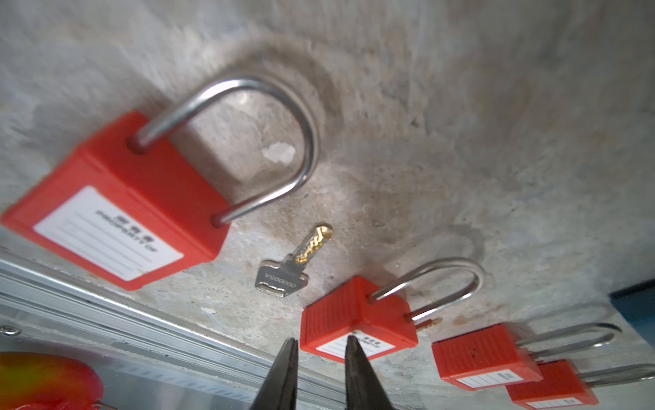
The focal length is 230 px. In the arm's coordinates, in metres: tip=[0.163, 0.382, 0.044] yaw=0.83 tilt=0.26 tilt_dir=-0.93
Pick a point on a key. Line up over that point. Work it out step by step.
Key: pixel (280, 279)
Spot straight below the gripper: (315, 287)
Error right in the image ≈ -0.017 m
Error up in the image ≈ 0.006 m
Image right, in the arm's axes = (cos(yaw), sin(yaw)) = (cos(0.83), sin(0.83)) = (0.675, 0.738)
Image up, in the arm's axes = (-sin(yaw), cos(yaw)) = (-0.738, 0.675)
Move = error right * image right + error up * image up = -0.017 * (0.675, 0.738) + 0.006 * (-0.738, 0.675) = (-0.016, -0.008) m
Goal = tip + move = (0.163, 0.382) + (-0.016, -0.008) = (0.147, 0.374) m
Length of the move = sqrt((-0.016)^2 + (-0.008)^2) = 0.018 m
Lined up already (within 0.02 m)? 0.018 < 0.02, so yes
